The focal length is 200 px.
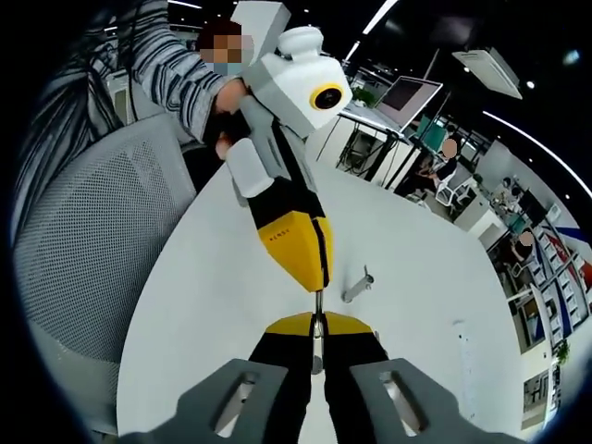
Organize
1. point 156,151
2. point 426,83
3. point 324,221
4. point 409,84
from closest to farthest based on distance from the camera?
point 324,221 → point 156,151 → point 426,83 → point 409,84

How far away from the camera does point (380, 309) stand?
0.916ft

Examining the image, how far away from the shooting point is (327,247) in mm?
129

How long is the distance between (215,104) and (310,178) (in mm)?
102

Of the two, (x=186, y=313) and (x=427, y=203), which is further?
(x=427, y=203)

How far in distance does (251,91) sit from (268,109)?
21 millimetres

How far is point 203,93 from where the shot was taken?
0.394 feet

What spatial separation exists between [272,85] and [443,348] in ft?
1.506

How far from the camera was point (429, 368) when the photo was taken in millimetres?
218

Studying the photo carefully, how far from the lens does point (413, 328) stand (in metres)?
0.270

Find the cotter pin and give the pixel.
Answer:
[317,308]

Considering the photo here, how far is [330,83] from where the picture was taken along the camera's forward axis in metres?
0.114

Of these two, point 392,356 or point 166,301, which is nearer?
point 166,301

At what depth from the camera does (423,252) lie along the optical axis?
1.432 feet

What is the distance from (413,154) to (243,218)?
211.8cm

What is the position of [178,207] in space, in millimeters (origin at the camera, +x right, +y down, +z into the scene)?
(-215, -31, 270)

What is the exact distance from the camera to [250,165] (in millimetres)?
98

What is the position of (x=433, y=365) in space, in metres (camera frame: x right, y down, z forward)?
(0.220, 0.246, 0.223)

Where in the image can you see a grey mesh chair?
[84, 240]
